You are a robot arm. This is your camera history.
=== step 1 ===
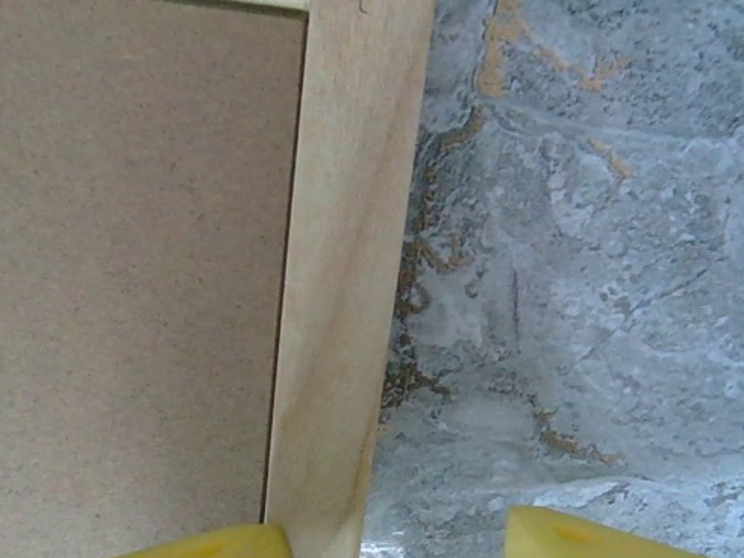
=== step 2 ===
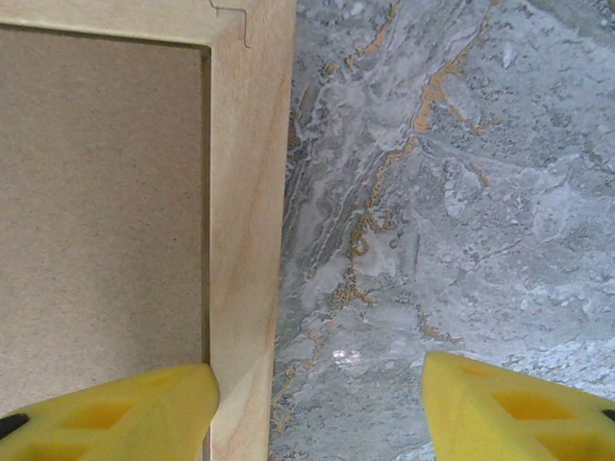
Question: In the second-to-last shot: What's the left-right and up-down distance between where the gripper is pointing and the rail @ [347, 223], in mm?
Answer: Before approaching the rail @ [347, 223], the arm must first move 6 mm left and 47 mm up.

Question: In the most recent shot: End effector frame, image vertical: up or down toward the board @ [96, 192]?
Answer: Aiming the end effector at the board @ [96, 192] requires, in the camera image, a move up.

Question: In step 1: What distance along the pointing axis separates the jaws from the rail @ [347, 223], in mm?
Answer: Measured along the approach axis, the fingertips are short of the rail @ [347, 223] by 16 mm.

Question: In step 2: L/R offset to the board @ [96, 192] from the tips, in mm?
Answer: To line the gripper up with the board @ [96, 192], it needs to move 47 mm left.

